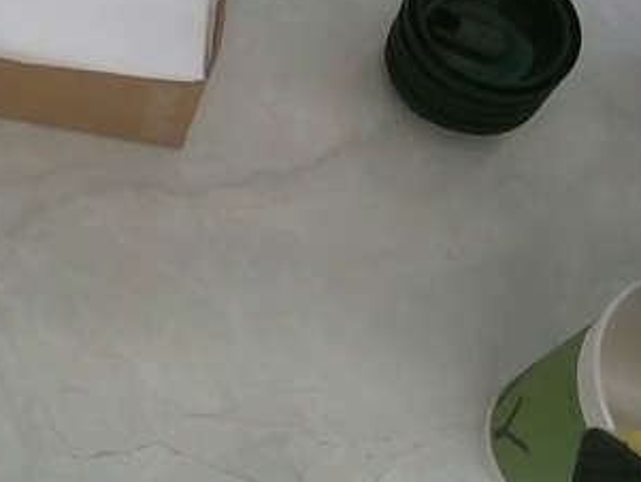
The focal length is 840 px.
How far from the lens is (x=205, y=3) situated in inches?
14.78

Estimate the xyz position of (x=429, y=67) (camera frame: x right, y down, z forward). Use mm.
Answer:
(53, -86, 415)

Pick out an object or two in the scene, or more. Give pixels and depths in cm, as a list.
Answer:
- cup [565, 410]: 32.2 cm

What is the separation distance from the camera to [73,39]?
1.131 feet

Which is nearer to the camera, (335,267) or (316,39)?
(335,267)

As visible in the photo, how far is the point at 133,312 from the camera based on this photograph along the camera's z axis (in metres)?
0.367

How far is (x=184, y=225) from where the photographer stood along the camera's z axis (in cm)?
39.1

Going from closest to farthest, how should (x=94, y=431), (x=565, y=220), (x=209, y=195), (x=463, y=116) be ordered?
(x=94, y=431), (x=209, y=195), (x=463, y=116), (x=565, y=220)

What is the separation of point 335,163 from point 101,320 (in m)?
0.145

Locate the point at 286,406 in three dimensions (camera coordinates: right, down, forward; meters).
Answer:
(-0.016, 0.071, 0.374)

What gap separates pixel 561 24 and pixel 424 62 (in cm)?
7.6

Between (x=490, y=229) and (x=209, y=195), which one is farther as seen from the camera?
(x=490, y=229)

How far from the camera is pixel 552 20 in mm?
438

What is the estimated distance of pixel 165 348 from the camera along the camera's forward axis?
0.366 meters

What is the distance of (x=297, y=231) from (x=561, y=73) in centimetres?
15.1

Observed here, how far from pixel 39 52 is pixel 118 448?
168mm

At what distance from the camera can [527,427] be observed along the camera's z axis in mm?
355

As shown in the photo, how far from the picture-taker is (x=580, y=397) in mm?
310
